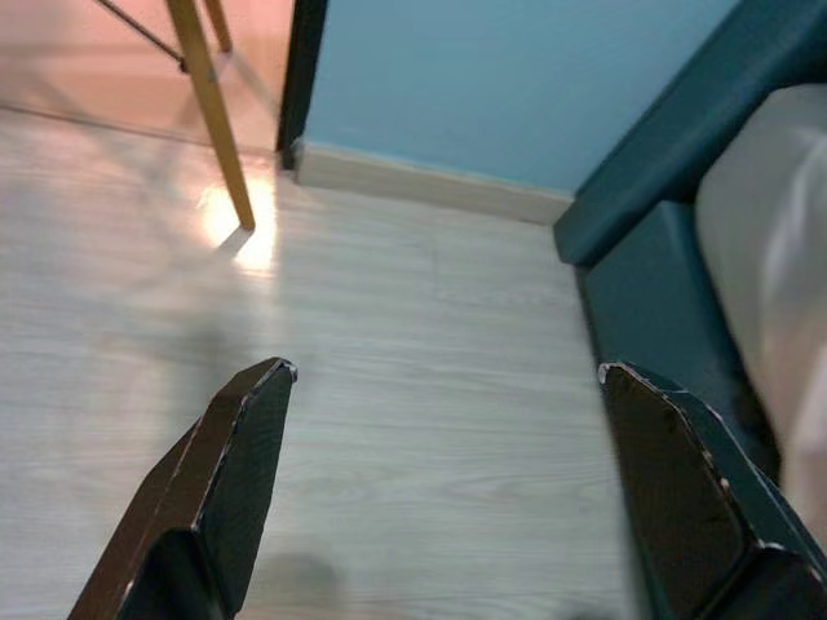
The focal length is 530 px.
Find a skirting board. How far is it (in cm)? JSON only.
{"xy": [323, 167], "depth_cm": 85.8}
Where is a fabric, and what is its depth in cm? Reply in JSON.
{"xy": [763, 196], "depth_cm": 56.7}
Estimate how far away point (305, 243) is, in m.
0.813
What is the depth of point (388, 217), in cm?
89.2
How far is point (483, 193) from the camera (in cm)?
91.9
